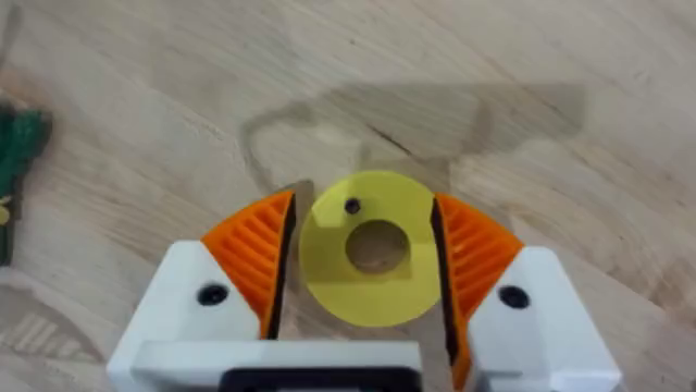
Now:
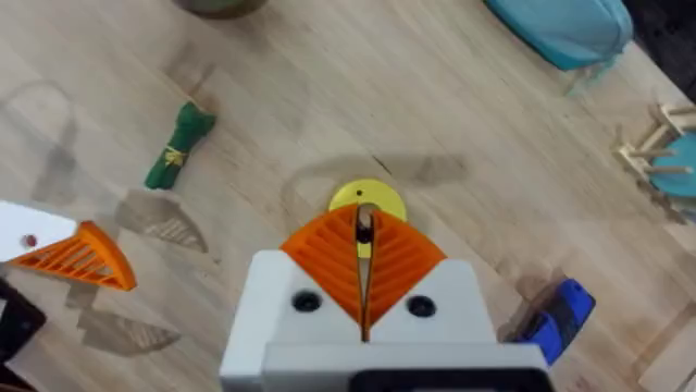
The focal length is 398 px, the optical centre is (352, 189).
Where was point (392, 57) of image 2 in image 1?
out of view
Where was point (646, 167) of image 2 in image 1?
out of view
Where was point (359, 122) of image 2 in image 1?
[328, 62]
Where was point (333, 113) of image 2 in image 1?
[272, 55]
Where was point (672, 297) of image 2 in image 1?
out of view
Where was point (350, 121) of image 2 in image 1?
[310, 63]
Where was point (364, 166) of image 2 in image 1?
[356, 147]
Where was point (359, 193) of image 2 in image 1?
[354, 203]
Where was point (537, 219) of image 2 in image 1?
out of view
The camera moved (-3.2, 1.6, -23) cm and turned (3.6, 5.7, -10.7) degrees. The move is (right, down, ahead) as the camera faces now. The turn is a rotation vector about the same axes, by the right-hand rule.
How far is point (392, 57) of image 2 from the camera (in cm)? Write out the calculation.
Same point in image 1: out of view, so can't triangulate
Depth by eye ~ 45.7 cm
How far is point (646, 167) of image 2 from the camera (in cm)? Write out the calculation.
Same point in image 1: out of view, so can't triangulate
Depth by eye ~ 47.4 cm
